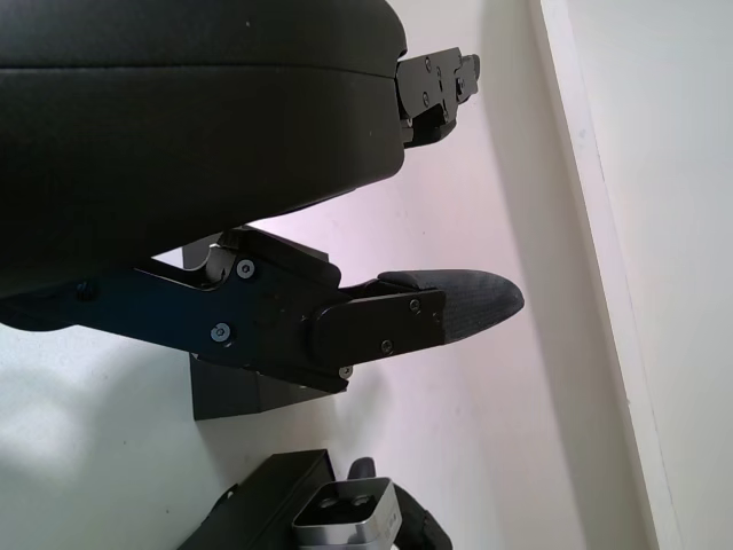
depth check: the surface at (x=490, y=123) beyond the surface at (x=260, y=520)? True or false?

true

Pick the nearer of the surface at (x=372, y=222) and the surface at (x=473, y=108). Tell me briefly.

Closer: the surface at (x=372, y=222)

For my depth test, please say which of the surface at (x=718, y=107) and the surface at (x=159, y=453) is the farther object. Answer in a sentence.

The surface at (x=718, y=107) is farther.

From the camera, how far is the surface at (x=486, y=501)? Tell me briefly.

About 49.9cm.

Could you tell me how far apart the surface at (x=372, y=222) and the surface at (x=490, y=123) really are? Tell me briefly.

About 19.0cm, straight-line.

